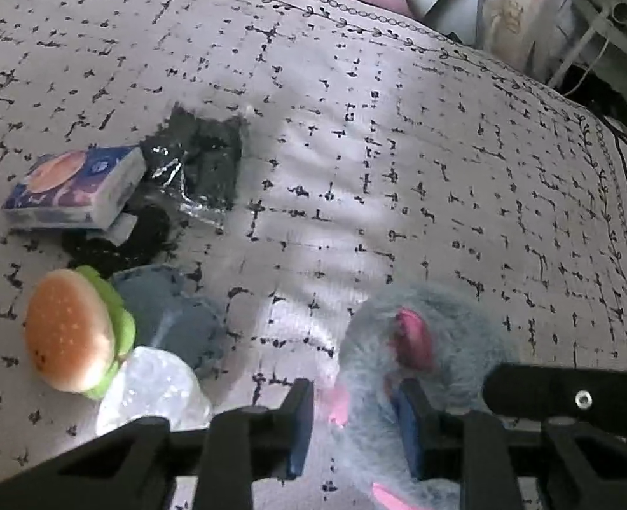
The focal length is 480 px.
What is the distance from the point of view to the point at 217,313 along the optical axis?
22.2 centimetres

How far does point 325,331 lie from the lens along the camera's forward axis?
9.08 inches

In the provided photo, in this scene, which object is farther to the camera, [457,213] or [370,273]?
[457,213]

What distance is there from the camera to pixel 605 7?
0.658 m

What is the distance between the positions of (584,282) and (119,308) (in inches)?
12.34

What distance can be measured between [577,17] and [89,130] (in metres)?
0.924

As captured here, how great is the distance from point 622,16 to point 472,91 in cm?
56.5

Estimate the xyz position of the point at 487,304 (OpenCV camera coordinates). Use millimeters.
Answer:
(104, 30, 271)

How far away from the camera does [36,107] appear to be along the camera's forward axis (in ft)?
0.930

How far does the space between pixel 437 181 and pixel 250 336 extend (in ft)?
0.581

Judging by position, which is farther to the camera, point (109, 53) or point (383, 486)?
point (109, 53)

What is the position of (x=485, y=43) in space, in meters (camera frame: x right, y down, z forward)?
(0.310, -0.399, 0.777)

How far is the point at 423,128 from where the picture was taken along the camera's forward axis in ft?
1.197

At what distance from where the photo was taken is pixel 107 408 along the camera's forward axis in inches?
6.17

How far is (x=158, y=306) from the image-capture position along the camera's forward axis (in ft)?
0.679

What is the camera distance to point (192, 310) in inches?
8.42

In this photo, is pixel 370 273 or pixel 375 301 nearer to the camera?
pixel 375 301

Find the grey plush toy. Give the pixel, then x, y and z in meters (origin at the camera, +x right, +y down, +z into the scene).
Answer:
(416, 324), at (0.034, 0.023, 0.153)
